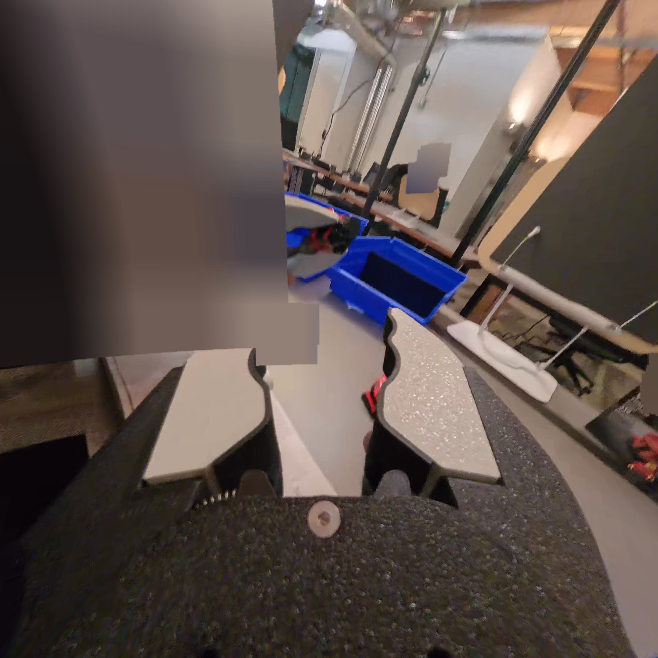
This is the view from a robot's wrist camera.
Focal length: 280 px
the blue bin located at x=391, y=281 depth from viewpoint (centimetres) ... 61.2
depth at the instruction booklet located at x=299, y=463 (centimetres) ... 24.5
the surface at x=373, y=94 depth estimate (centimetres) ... 499.5
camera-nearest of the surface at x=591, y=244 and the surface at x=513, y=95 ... surface at x=591, y=244
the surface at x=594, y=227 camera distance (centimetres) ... 47.7
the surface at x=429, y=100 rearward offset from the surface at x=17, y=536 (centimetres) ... 431.4
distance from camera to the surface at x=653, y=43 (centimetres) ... 279.0
